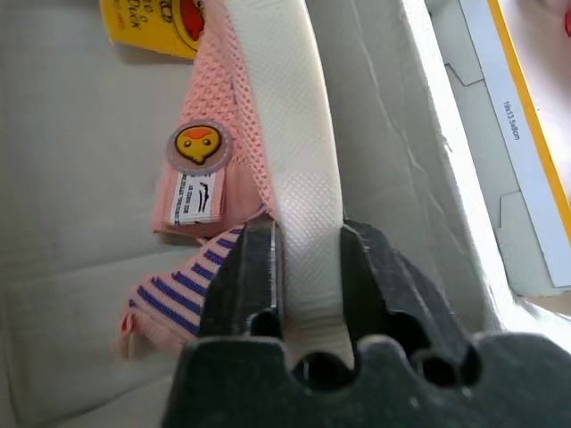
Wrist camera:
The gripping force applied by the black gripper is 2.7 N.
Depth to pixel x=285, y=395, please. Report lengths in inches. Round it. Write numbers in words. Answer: two inches
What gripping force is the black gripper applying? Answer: 2.7 N.
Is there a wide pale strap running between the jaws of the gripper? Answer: Yes, a wide pale strap runs between the jaws of the gripper.
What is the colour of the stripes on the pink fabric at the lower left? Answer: The stripes are dark blue.
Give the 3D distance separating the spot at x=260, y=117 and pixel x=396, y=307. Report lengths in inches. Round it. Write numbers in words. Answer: two inches
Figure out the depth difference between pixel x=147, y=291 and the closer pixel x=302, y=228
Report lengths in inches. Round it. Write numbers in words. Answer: one inch
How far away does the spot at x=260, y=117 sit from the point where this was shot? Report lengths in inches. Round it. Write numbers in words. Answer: four inches
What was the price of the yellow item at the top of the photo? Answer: The photo cannot show its price.
